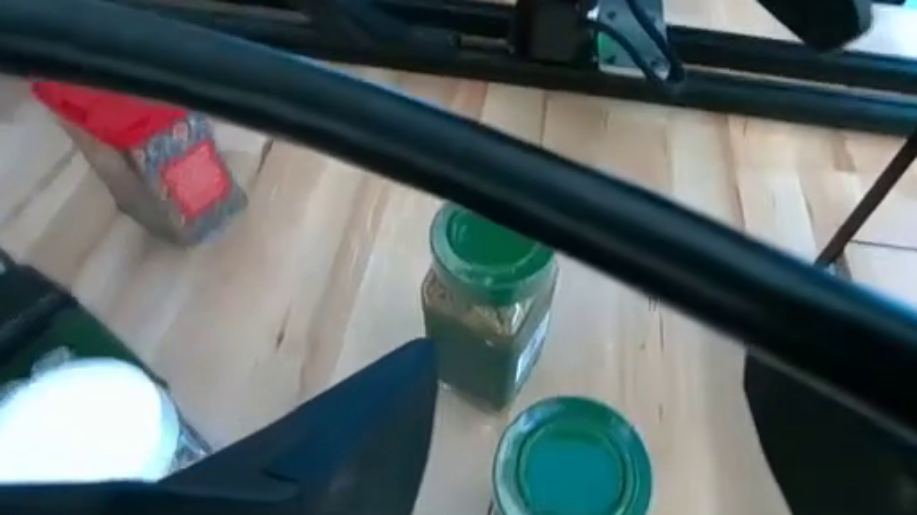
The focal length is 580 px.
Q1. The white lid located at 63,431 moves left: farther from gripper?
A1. Yep

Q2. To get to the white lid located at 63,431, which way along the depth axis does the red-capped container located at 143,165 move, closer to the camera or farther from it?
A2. closer

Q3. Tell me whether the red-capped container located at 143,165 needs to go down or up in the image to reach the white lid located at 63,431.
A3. down

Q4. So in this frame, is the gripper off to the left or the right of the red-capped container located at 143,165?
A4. right

